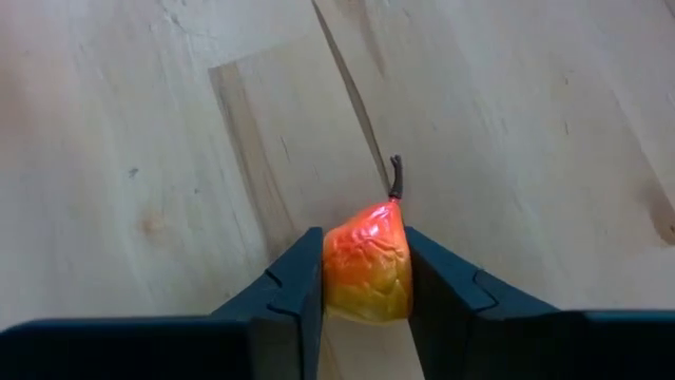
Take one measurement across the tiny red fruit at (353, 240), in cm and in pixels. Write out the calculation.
True span: about 2.2 cm
Edges: (324, 242), (406, 238)
Apparent span = sqrt((406 - 324)^2 + (242 - 238)^2) = 82 px
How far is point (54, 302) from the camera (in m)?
0.108
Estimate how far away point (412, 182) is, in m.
0.115
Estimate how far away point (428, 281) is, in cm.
7.7
